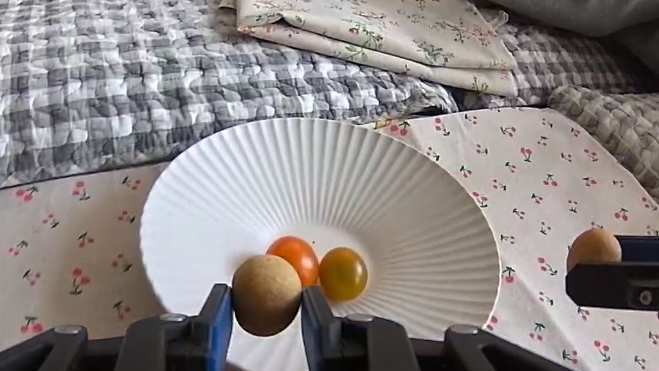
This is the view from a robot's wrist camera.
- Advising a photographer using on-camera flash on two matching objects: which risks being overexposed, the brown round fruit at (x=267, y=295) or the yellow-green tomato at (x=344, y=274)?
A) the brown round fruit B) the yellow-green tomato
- A
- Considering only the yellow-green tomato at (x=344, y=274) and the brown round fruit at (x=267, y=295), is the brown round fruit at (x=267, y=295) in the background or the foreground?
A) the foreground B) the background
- A
